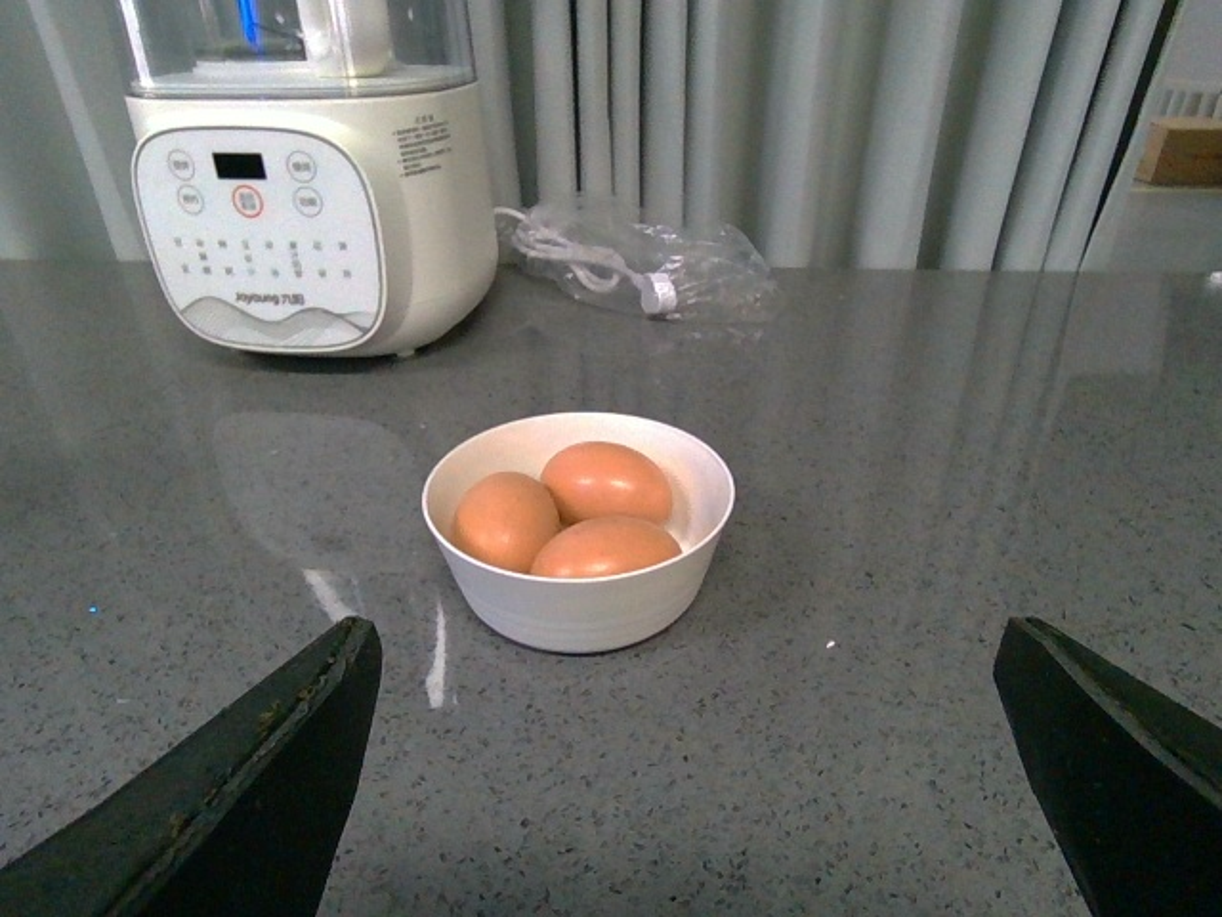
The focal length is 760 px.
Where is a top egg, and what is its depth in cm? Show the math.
Position in the image: (596, 478)
Edge pixels: (543, 481), (669, 484)
Span in the image = √((669 - 543)² + (484 - 481)²) = 126 px
Physical span ≈ 5.2 cm
Depth = focal length · physical span / span in the image = 760 · 5.2 / 126 = 31.4 cm
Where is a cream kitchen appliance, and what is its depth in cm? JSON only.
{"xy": [312, 157], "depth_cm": 41.8}
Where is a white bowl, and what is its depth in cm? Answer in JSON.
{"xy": [608, 612], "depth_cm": 25.6}
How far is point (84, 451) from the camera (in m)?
0.415
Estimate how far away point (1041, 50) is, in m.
0.611
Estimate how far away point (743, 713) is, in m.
0.256
